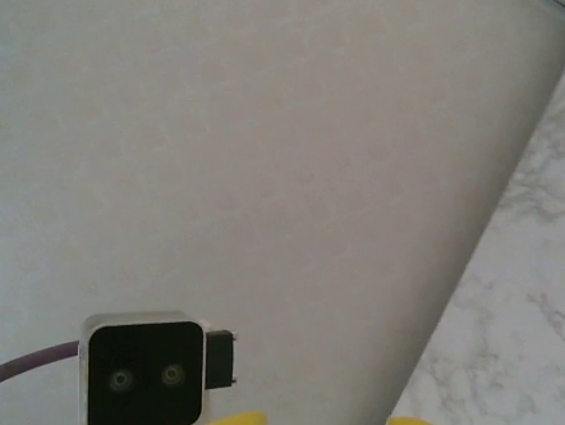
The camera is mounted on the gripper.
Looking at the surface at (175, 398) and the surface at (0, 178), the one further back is the surface at (0, 178).
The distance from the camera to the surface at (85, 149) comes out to 61.3 centimeters.
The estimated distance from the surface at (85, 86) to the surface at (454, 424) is 55.2 centimeters.
